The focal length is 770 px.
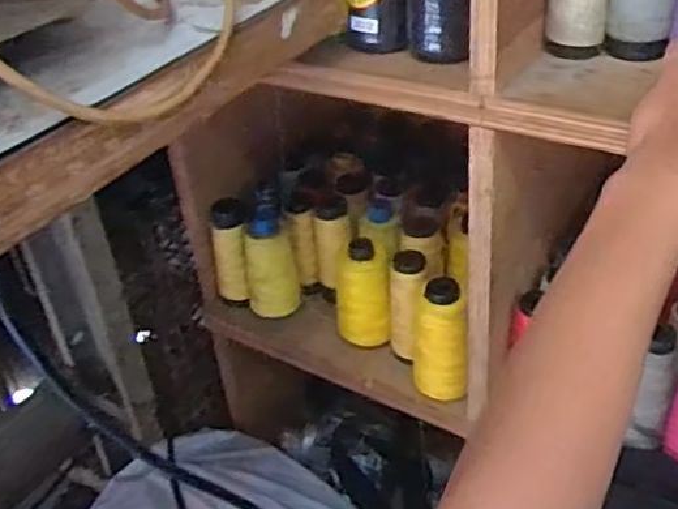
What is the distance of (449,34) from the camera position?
0.54m

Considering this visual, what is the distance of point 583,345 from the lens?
1.106 feet

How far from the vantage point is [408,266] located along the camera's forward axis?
0.68 meters

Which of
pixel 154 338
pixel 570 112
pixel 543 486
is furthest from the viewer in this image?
pixel 154 338

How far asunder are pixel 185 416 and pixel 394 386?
1.479 ft

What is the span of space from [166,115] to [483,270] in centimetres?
26.3

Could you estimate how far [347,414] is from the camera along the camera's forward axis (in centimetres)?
97.1

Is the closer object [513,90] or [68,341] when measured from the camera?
[513,90]

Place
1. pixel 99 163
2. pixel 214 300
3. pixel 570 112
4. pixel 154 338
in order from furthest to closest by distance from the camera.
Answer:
pixel 154 338 > pixel 214 300 > pixel 570 112 > pixel 99 163

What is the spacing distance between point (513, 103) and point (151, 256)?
1.834ft

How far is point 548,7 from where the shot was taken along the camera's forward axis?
0.54 meters

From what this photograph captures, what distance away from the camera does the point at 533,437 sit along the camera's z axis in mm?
311

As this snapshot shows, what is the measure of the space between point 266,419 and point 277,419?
0.01m

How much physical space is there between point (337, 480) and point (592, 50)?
595 millimetres

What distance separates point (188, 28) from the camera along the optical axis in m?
0.48

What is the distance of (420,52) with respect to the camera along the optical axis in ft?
1.78

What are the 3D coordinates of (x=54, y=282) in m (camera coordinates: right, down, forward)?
(-0.300, 0.029, 0.815)

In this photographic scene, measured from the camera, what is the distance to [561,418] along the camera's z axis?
12.53 inches

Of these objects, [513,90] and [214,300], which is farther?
[214,300]

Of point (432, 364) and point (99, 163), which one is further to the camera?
point (432, 364)

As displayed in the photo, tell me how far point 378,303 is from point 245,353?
9.18 inches

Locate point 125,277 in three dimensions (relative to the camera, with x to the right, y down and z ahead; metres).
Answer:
(-0.252, 0.027, 0.914)

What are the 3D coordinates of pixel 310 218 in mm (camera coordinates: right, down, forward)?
(-29, -37, 785)
